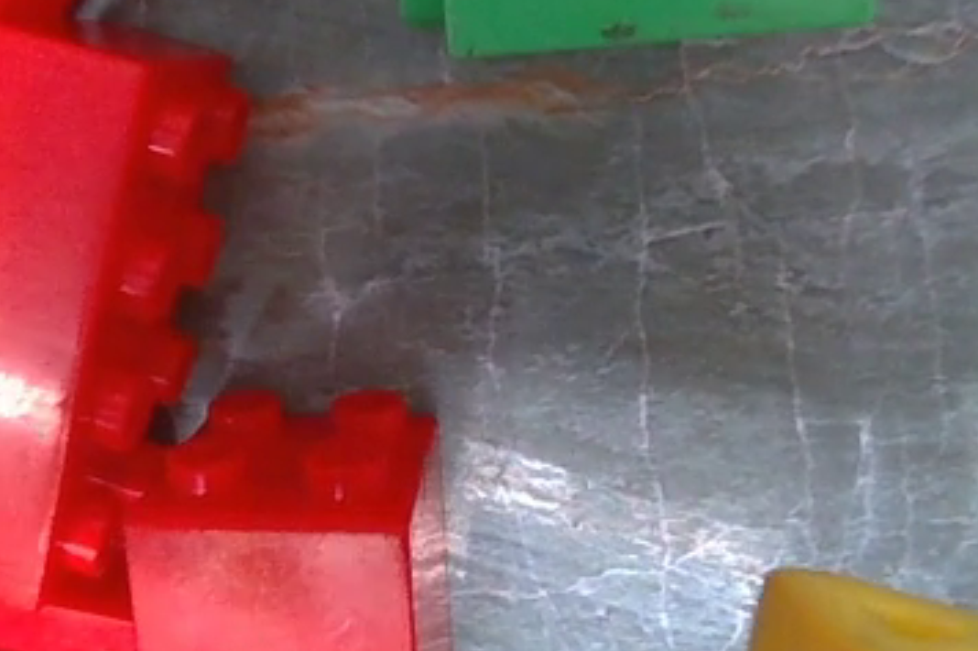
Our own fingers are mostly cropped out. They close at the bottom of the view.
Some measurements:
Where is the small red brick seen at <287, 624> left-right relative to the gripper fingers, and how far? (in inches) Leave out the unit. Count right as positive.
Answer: -0.3
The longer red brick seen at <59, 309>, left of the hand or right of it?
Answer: left
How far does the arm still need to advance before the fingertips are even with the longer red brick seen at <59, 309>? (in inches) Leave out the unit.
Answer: 1.1
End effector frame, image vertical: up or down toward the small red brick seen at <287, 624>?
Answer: down
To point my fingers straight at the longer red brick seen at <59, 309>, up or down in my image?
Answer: up
